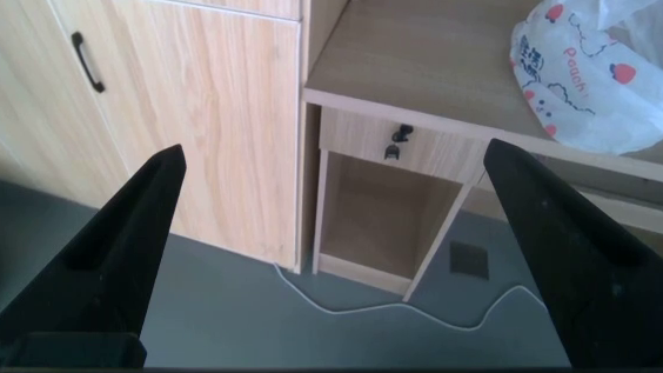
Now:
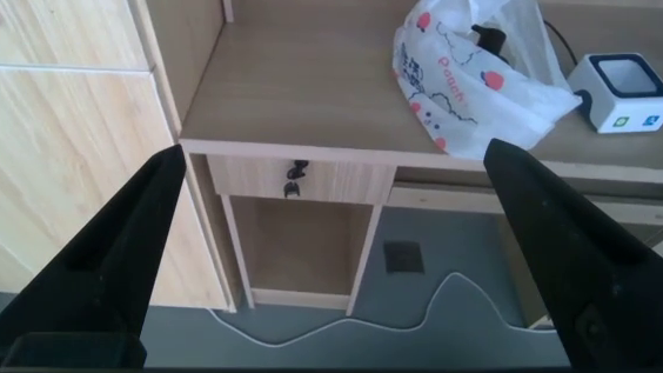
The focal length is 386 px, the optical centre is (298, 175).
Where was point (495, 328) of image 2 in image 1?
[557, 349]
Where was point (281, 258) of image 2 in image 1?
[351, 232]
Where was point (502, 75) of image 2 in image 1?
[635, 69]
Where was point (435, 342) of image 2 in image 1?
[490, 347]
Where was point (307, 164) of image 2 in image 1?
[411, 130]
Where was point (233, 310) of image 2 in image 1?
[297, 271]
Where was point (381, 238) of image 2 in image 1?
[450, 237]
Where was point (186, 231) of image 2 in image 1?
[282, 180]
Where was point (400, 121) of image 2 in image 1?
[509, 106]
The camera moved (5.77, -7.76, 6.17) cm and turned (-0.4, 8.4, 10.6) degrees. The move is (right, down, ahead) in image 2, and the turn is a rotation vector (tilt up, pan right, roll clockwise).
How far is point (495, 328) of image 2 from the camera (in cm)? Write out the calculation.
Match in image 1: (557, 349)
Lens distortion: small
With the camera's turn undone = (557, 349) rotated by (0.4, -8.4, -10.6) degrees = (505, 290)
Parallax in y = 290 − 328 = -38 px
Pixels from centre = 290 − 175 = 115 px
Depth = (focal length × move down − pixels from centre × move ahead) / parallax = (386 × (-7.76) − 115 × 6.17) / (-38) = (-2995.36 − 709.55) / (-38) = -3704.91 / (-38) = 97.5 cm
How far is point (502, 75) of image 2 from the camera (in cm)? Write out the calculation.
Match in image 1: (635, 69)
Lens distortion: small
With the camera's turn undone = (635, 69) rotated by (0.4, -8.4, -10.6) degrees = (525, 28)
Parallax in y = 28 − 75 = -47 px
Pixels from centre = 28 − 175 = -147 px
Depth = (focal length × move down − pixels from centre × move ahead) / parallax = (386 × (-7.76) − (-147) × 6.17) / (-47) = (-2995.36 − (-906.99)) / (-47) = -2088.37 / (-47) = 44.4 cm
